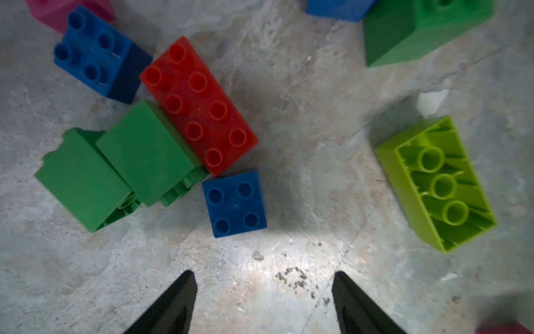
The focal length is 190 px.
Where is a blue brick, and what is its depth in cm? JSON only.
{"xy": [95, 53], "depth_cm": 9.8}
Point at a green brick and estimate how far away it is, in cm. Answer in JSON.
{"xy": [423, 159], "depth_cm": 10.6}
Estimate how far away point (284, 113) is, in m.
0.118
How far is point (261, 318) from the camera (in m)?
0.135
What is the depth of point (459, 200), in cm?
10.9
